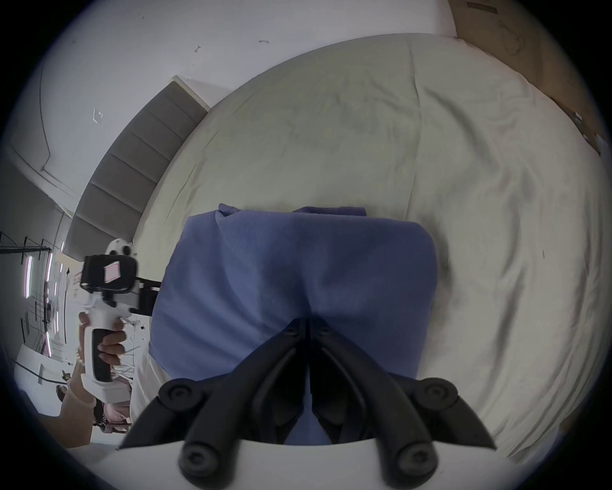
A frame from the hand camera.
Q: Distance from camera to the surface at [176, 124] minus distance to the surface at [168, 233]: what is it? No need to be exact. Tell me briefly.
A: I'd say 404mm.
Q: Is it the case that the surface at [230, 303] lies farther from the camera than the surface at [333, 398]? (yes/no)
A: yes
Q: How far is the surface at [396, 101] from me, looking through this camera? No need to be exact. Tell me briefly.
A: I'd estimate 158mm.
Q: Quick check: how far is the surface at [416, 128] from the surface at [396, 101]? No need to be exact. Tell me briefly.
A: roughly 66mm
Q: If I'm looking through this camera, how far away is the surface at [322, 320]? No need to be exact. Tell me briefly.
A: The surface at [322, 320] sits about 97mm away.
Q: How far from the camera would you say the surface at [416, 128] is? No need to be exact. Tell me briefly.
A: Close to 133mm.
Q: how far away is the surface at [176, 124] from the surface at [168, 233]
No need to be exact. Tell me briefly.
A: Looks like 907mm.
